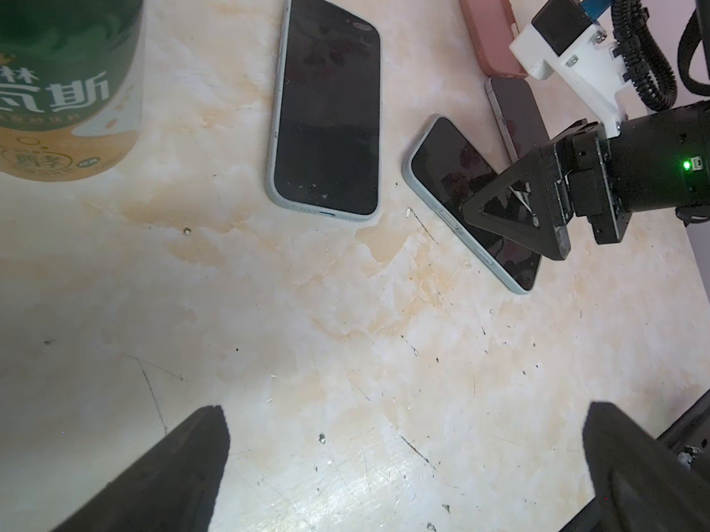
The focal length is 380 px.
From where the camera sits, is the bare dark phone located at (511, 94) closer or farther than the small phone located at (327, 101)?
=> farther
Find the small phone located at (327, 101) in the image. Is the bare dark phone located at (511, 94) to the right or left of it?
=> right
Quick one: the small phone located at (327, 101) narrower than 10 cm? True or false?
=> true
